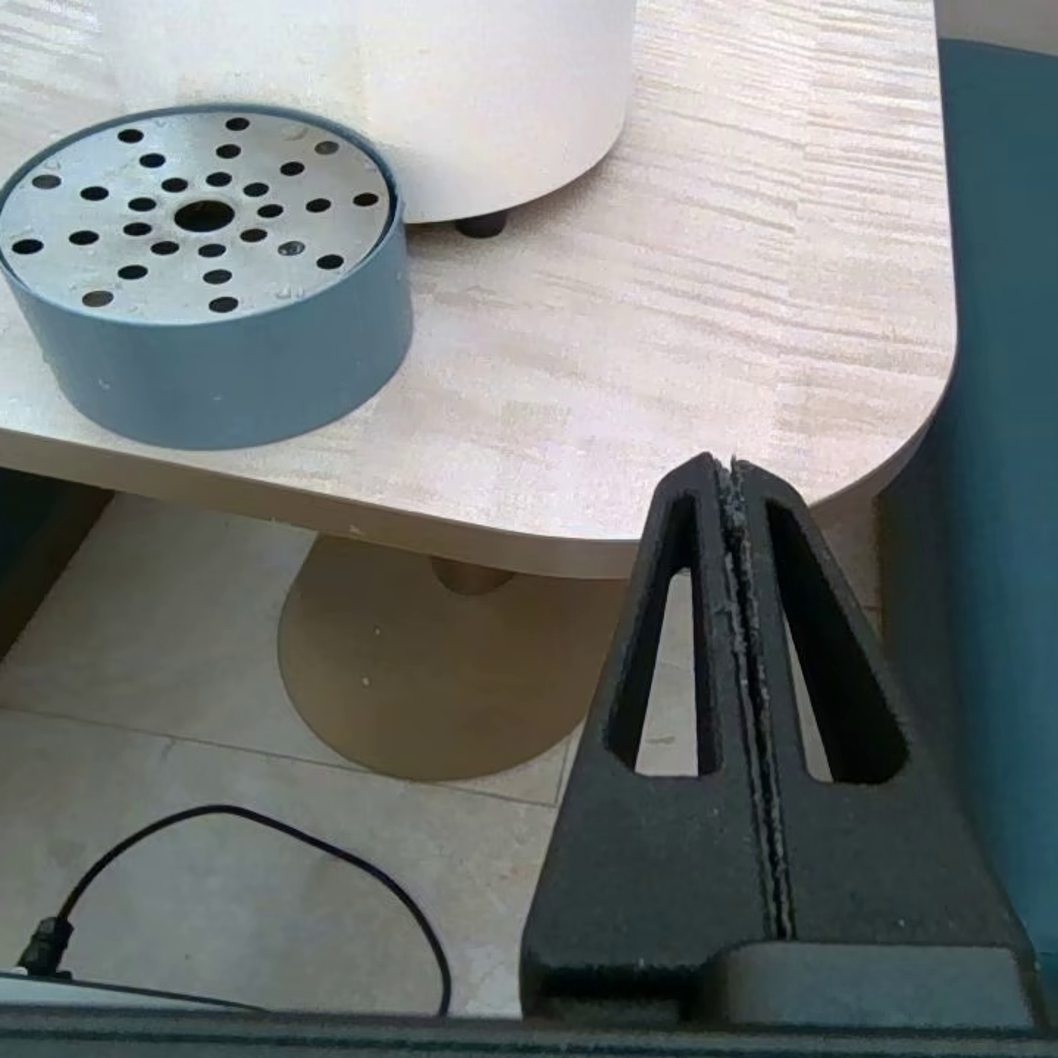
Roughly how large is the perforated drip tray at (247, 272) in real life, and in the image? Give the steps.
Actual span ~ 10.9 cm
Edge pixels: (18, 297), (402, 256)
Span in the image = sqrt((402 - 18)**2 + (297 - 256)**2) = 386 px
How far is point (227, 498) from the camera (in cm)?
30.3
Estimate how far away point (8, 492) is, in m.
0.937
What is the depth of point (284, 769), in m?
0.969
